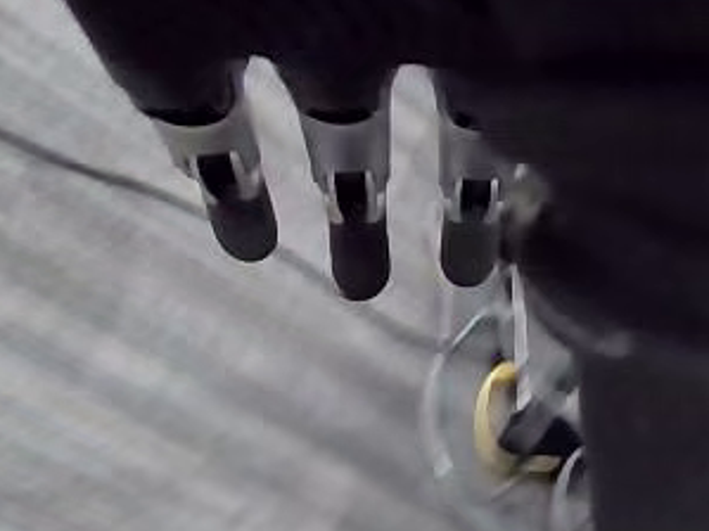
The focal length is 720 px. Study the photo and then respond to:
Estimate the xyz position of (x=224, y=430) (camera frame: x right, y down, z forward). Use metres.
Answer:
(-0.105, 0.135, 0.581)

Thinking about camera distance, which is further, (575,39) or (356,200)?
(356,200)

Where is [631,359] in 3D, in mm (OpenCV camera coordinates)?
(32, 11, 80)

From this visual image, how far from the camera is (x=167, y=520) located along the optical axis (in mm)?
538

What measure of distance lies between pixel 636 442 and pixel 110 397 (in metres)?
0.53

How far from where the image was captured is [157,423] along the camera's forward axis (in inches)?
22.20

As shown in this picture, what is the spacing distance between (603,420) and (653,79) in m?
0.04

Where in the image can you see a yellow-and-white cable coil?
[503, 432]

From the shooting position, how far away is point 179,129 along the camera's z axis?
122 millimetres

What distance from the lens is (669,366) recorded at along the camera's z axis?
0.08 meters

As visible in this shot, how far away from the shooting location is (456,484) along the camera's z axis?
651 mm

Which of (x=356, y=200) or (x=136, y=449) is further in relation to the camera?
(x=136, y=449)

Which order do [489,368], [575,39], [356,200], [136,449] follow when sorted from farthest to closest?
1. [489,368]
2. [136,449]
3. [356,200]
4. [575,39]

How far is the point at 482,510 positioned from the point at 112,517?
32.7cm

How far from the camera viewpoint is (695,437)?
3.19 inches

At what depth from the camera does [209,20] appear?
0.09 meters

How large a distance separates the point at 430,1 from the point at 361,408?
58.3cm

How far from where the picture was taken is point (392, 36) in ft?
0.28
